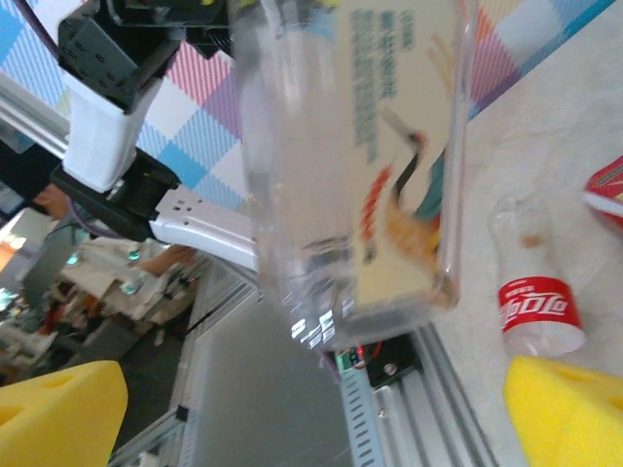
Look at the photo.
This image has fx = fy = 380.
Looking through the camera, the point at column 568, row 449 is about 3 inches away.
The photo places the point at column 277, row 375 at a depth of 25 inches.
The estimated depth of the point at column 556, row 111 from the camera is 20 inches.
In camera coordinates, the point at column 549, row 147 has a depth of 19 inches.
In this photo, of the point at column 134, row 313 and the point at column 106, row 327, the more distant one is the point at column 106, row 327.
